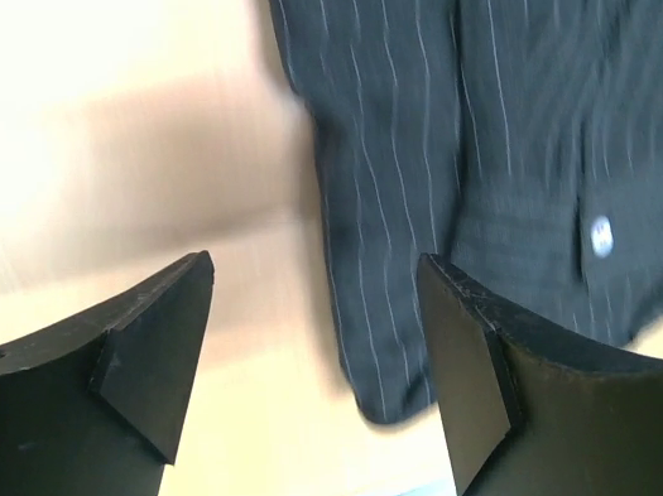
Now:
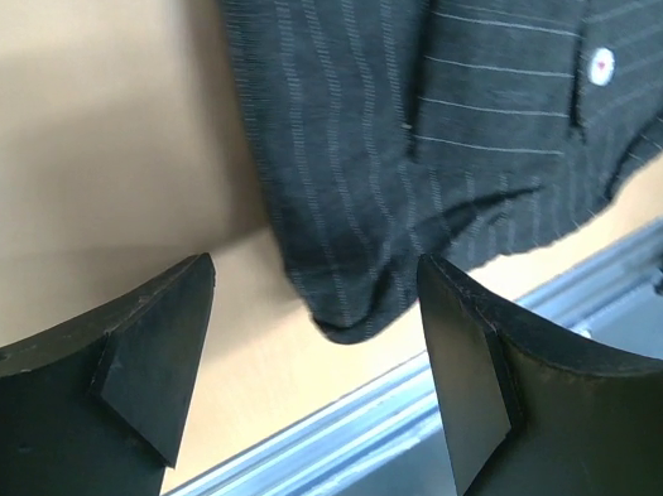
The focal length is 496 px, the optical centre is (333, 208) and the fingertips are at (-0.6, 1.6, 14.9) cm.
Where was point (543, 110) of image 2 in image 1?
[546, 272]
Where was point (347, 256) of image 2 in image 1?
[387, 354]
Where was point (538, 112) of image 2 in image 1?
[541, 274]
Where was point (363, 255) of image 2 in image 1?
[400, 355]
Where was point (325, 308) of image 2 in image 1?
[367, 397]
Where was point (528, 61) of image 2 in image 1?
[532, 235]
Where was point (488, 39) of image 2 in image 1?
[500, 221]
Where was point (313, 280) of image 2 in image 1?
[359, 373]
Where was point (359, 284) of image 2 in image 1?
[395, 377]
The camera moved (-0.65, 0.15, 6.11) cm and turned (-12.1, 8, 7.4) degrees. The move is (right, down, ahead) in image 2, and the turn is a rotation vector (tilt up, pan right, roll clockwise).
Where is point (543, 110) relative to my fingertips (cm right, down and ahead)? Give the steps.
In image 1: (546, 272)
Lens distortion: small
Corrected for the turn = (546, 272) rotated by (12.1, -8, -7.4) degrees = (468, 144)
Disparity in x = 468 - 543 = -75 px
Pixels from centre = 468 - 333 = 135 px
Depth = (focal length · move right - pixels from centre · move ahead) / disparity = (496 · (-0.65) - 135 · 6.11) / (-75) = (-322.4 - 824.85) / (-75) = -1147.25 / (-75) = 15.3 cm
Right of the camera = (x - centre x) · depth / focal length = (543 - 333) · 15.3 / 496 = 6.5 cm
Down from the camera = (y - centre y) · depth / focal length = (110 - 208) · 15.3 / 496 = -3.0 cm
From the fingertips = (right, down, depth) - fingertips = (6.5, -3.0, 15.3) - (-0.6, 1.6, 14.9) = (7.1, -4.6, 0.4) cm
Would the fingertips close on that exact spot? no
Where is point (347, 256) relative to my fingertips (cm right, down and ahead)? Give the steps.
In image 1: (387, 354)
Lens distortion: small
Corrected for the turn = (387, 354) rotated by (12.1, -8, -7.4) degrees = (328, 241)
Disparity in x = 328 - 347 = -19 px
Pixels from centre = 328 - 333 = -5 px
Depth = (focal length · move right - pixels from centre · move ahead) / disparity = (496 · (-0.65) - (-5) · 6.11) / (-19) = (-322.4 - (-30.55)) / (-19) = -291.85 / (-19) = 15.4 cm
Right of the camera = (x - centre x) · depth / focal length = (347 - 333) · 15.4 / 496 = 0.4 cm
Down from the camera = (y - centre y) · depth / focal length = (256 - 208) · 15.4 / 496 = 1.5 cm
From the fingertips = (right, down, depth) - fingertips = (0.4, 1.5, 15.4) - (-0.6, 1.6, 14.9) = (1.0, -0.1, 0.5) cm
Would the fingertips close on that exact spot? yes
